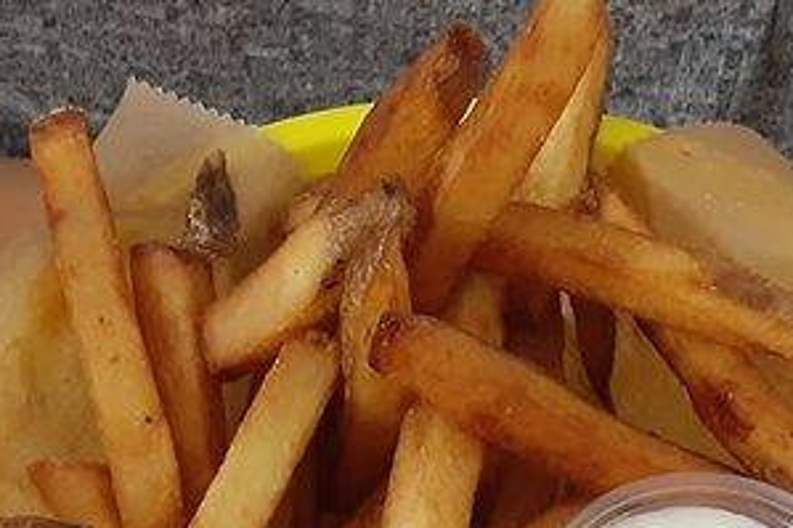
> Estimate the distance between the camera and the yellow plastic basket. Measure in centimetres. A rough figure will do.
61 centimetres
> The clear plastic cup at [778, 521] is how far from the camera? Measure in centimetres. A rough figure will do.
56 centimetres
